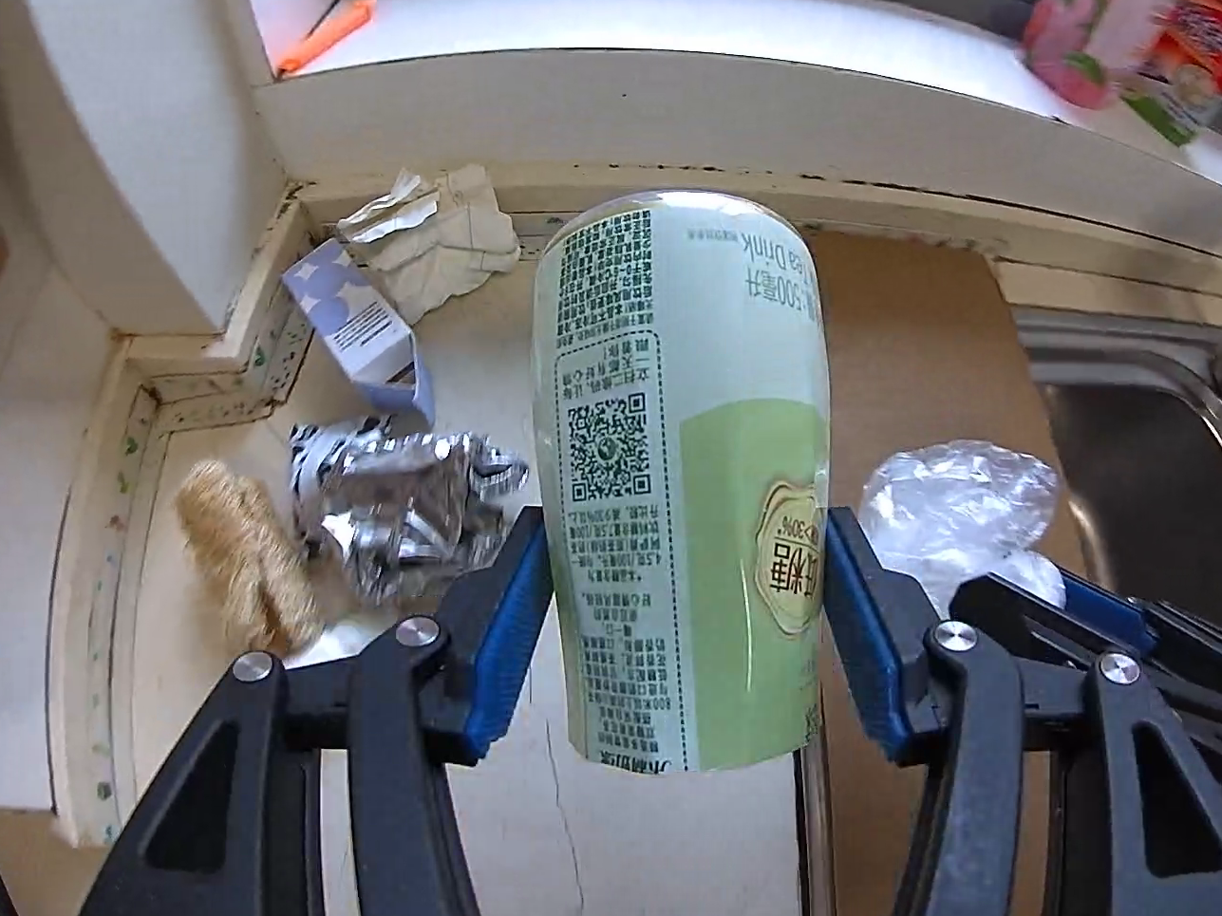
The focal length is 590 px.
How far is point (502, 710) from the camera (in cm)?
7.1
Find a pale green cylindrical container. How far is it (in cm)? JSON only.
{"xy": [678, 320], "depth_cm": 9.2}
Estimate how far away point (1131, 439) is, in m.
0.374
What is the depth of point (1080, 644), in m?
0.099
